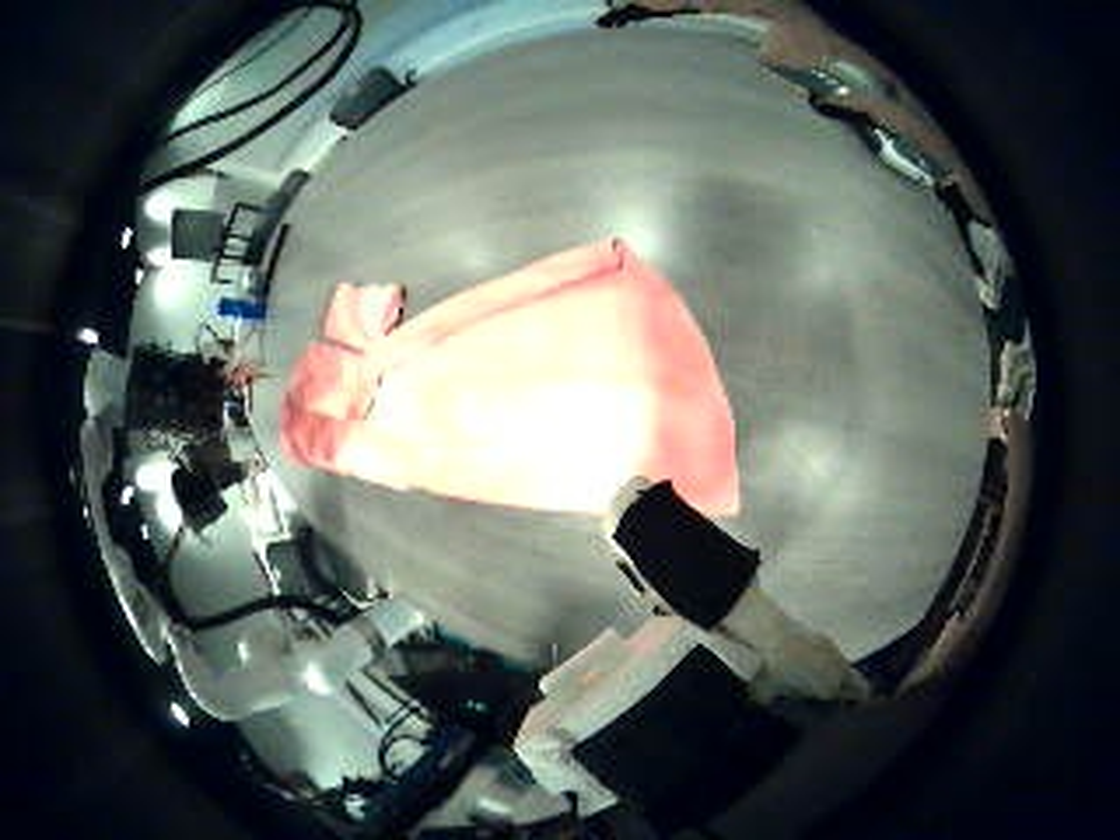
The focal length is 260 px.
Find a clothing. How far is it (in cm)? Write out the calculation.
Location: (558, 379)
Edge pixels: (509, 274), (509, 502)
Apparent span = 502 − 274 = 228 px
Actual span ≈ 21.9 cm
Distance from the camera = focal length × actual span ÷ apparent span = 260 × 21.9 ÷ 228 = 25.0 cm
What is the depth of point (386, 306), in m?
0.302
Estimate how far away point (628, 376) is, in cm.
20.9
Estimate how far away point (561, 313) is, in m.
0.221
